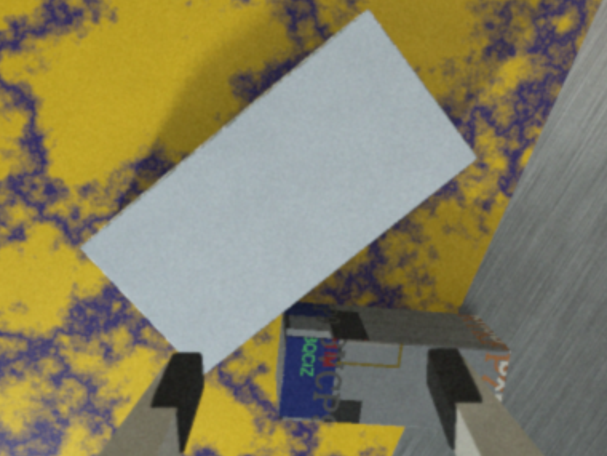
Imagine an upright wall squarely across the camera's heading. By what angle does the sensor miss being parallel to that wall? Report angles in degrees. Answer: 75 degrees
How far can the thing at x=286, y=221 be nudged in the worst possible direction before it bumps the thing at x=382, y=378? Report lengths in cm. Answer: 1.5 cm
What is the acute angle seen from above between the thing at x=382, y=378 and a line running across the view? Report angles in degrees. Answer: 6 degrees
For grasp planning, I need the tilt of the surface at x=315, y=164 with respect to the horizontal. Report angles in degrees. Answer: 0 degrees
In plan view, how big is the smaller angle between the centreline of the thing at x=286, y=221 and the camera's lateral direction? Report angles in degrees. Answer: 39 degrees
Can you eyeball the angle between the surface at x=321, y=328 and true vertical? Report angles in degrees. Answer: 0 degrees
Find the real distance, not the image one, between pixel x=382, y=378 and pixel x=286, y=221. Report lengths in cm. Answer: 10.7 cm
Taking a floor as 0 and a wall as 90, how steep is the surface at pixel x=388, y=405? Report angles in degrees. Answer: 0 degrees
